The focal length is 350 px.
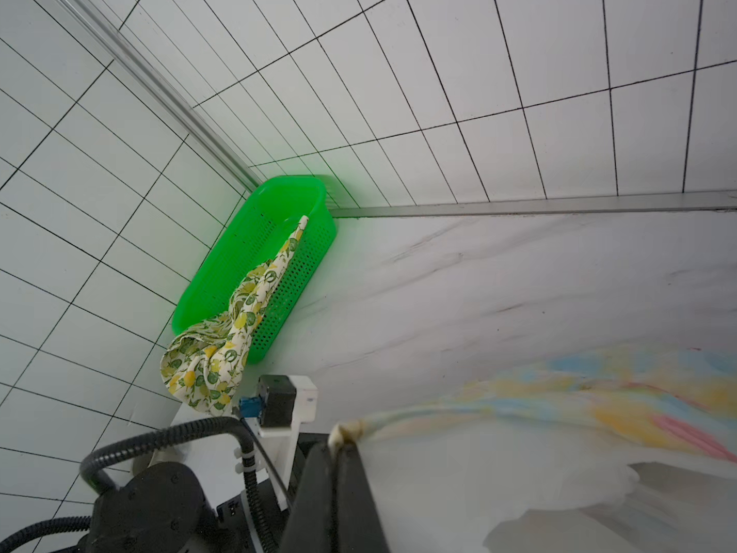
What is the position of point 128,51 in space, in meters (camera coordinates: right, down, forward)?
(-0.440, -0.386, 0.575)

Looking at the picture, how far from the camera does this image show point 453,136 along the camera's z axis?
47.4 centimetres

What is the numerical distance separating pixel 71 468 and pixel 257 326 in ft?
1.421

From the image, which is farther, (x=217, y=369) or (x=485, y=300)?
(x=217, y=369)

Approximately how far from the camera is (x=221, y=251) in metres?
0.728

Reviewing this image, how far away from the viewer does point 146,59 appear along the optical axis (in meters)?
0.592

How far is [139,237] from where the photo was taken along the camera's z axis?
63.6 cm

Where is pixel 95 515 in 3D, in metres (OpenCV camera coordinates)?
(-0.178, 0.146, 0.212)

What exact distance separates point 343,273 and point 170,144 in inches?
17.48

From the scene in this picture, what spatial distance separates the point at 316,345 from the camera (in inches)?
22.56

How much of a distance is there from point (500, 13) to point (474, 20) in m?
0.024

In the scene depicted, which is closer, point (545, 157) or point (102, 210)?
point (545, 157)

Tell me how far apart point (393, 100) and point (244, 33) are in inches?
9.05

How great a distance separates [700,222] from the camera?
0.387m

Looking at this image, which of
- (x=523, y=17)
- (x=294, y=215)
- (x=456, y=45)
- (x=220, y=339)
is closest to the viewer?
(x=523, y=17)

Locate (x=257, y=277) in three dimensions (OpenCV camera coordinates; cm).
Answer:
(-22.0, 0.1, 65.5)

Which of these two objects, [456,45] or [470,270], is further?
[470,270]

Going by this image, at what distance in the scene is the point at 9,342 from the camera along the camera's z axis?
19.57 inches

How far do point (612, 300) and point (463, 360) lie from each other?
0.541 ft

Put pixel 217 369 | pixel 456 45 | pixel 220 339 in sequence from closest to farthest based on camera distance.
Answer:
pixel 456 45
pixel 217 369
pixel 220 339

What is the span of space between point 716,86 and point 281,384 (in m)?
0.440

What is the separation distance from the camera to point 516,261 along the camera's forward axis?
0.468 meters

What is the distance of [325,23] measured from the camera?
0.404 meters
